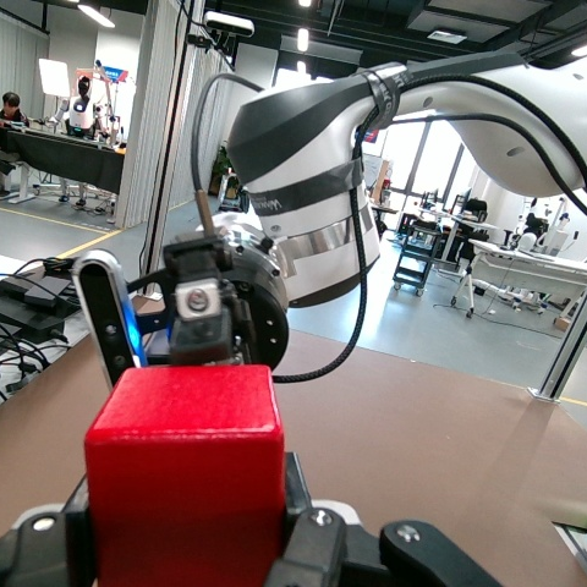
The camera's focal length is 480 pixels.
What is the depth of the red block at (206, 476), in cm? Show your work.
Physical size: about 5.0 cm
Endpoints: (88, 478), (283, 475)
Size in the image = sqrt((283 - 88)^2 + (478 - 475)^2) = 195 px
Distance = focal length * physical size / size in the image = 480 * 5.0 / 195 = 12.3 cm
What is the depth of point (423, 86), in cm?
39.4
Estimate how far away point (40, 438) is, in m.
0.741
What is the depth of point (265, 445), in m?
0.119
